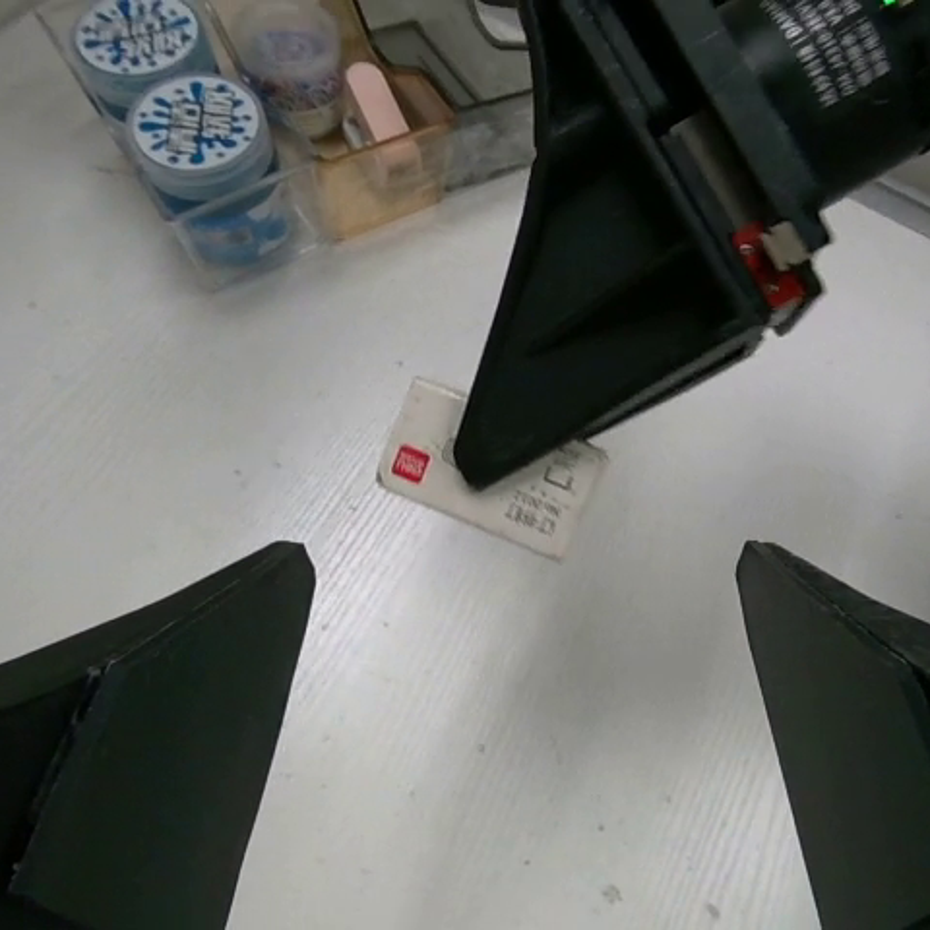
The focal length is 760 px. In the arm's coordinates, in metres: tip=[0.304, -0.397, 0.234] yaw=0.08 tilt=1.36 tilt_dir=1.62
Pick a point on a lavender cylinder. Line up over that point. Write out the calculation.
Lavender cylinder: pixel (291, 49)
Where the gripper would land: (462, 727)
Error right in the image ≈ -0.118 m
Error up in the image ≈ 0.350 m
Image right, in the arm's axes = (cos(yaw), sin(yaw)) = (cos(0.08), sin(0.08)) = (0.997, 0.080)
Image up, in the arm's axes = (-sin(yaw), cos(yaw)) = (-0.080, 0.997)
Move = error right * image right + error up * image up = -0.118 * (0.997, 0.080) + 0.350 * (-0.080, 0.997) = (-0.146, 0.340) m
Goal = tip + move = (0.304, -0.397) + (-0.146, 0.340) = (0.158, -0.057) m
Distance to move = sqrt((-0.146)^2 + 0.340^2) = 0.370 m
Lined up already (within 0.02 m)? 0.370 >= 0.02, so no
